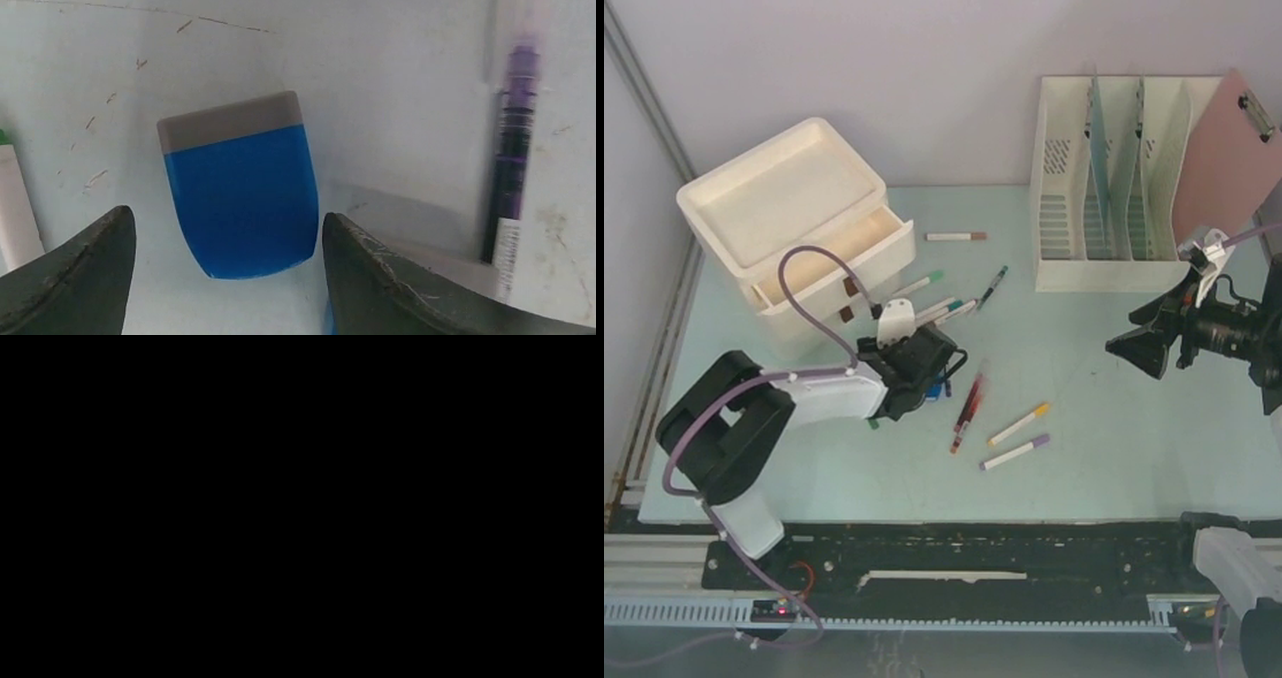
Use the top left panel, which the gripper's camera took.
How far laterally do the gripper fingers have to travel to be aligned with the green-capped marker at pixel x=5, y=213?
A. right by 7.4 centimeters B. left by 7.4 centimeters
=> B. left by 7.4 centimeters
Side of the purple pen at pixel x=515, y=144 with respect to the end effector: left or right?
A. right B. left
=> A. right
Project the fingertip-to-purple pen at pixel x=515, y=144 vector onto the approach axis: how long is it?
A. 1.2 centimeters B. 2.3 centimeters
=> B. 2.3 centimeters
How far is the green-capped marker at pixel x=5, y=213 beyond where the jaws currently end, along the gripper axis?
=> 1.2 centimeters
